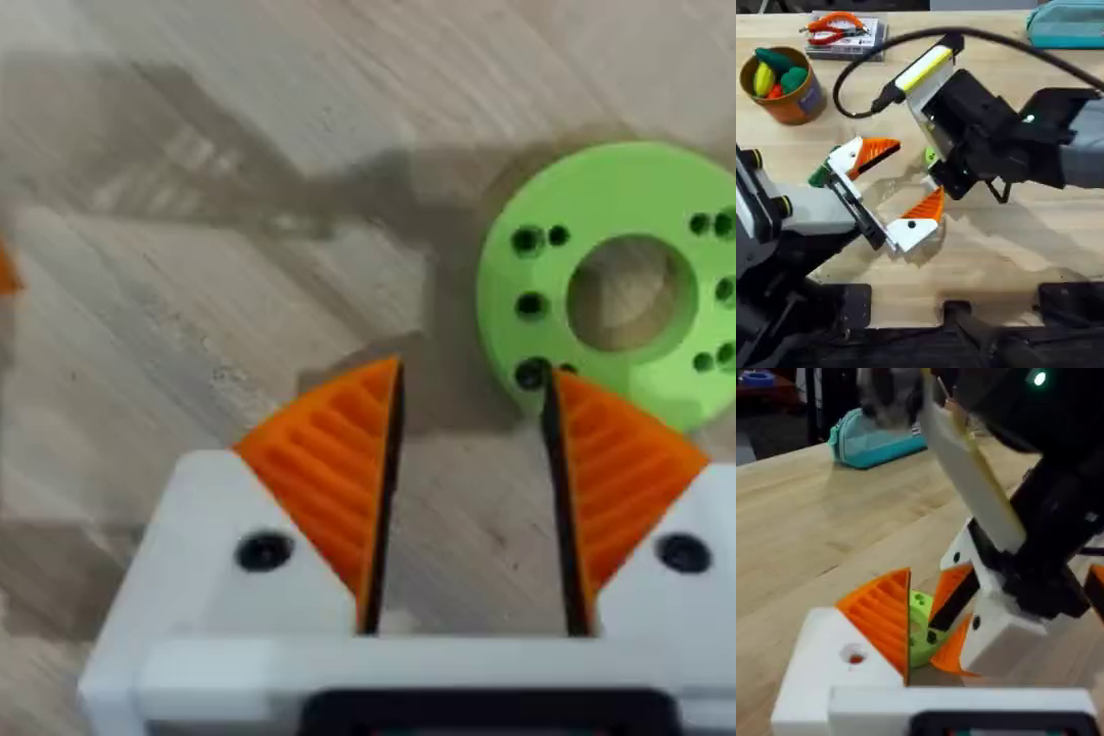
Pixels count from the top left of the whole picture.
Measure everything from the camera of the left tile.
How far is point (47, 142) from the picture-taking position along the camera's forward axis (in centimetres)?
22.6

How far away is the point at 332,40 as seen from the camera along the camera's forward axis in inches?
8.41

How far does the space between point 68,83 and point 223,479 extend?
0.13 m

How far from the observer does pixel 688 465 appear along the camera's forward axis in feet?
0.51

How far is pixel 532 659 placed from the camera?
0.350 ft

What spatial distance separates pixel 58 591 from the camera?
0.837ft

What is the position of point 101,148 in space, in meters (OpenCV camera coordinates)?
(-0.076, -0.063, 0.225)

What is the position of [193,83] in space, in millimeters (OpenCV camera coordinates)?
(-49, -81, 219)

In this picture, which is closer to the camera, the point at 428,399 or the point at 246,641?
the point at 246,641

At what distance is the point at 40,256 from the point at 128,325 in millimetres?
32

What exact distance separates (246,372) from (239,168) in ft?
0.20

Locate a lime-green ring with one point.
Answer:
(632, 281)

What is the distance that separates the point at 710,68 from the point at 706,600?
0.16 m

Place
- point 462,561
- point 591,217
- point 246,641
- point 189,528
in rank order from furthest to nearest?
1. point 462,561
2. point 591,217
3. point 189,528
4. point 246,641

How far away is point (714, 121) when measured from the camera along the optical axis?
208mm

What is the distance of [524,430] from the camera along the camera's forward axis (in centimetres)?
23.2

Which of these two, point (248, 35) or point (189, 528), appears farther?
point (248, 35)

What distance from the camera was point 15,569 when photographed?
0.26 m
